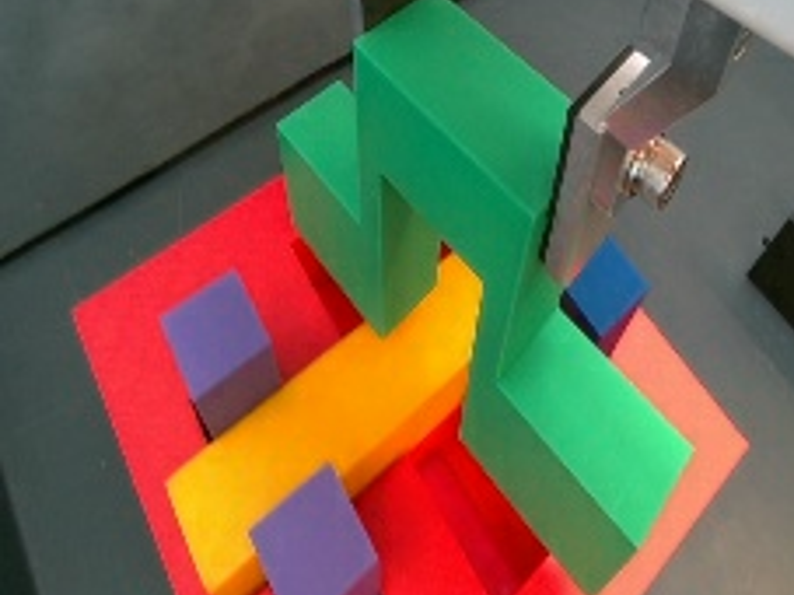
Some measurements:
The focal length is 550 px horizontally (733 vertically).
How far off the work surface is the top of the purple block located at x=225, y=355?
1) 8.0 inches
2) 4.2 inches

2) 4.2 inches

